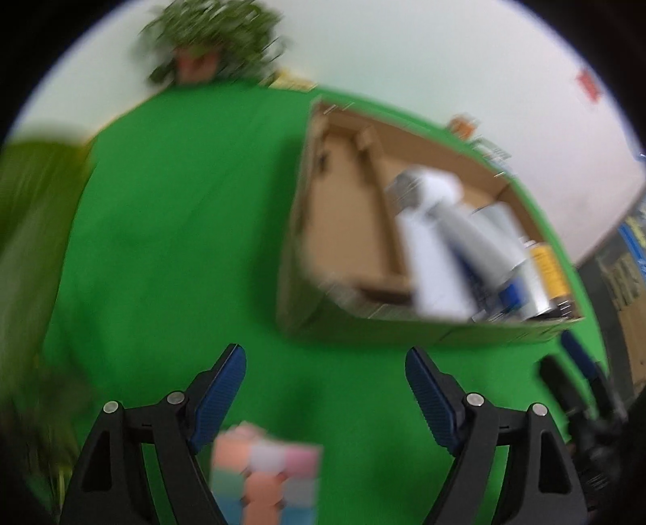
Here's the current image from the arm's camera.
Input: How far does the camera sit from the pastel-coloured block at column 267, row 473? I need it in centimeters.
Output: I'd say 9.2 cm.
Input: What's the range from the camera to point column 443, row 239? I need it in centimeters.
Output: Depth: 21.1 cm.
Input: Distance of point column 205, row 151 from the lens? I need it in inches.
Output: I'd estimate 11.6 in.
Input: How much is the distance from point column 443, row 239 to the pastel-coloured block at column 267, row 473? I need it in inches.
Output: Estimated: 8.9 in.
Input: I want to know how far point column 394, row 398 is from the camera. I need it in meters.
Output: It's 0.180 m away.
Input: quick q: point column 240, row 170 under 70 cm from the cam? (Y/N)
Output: Y
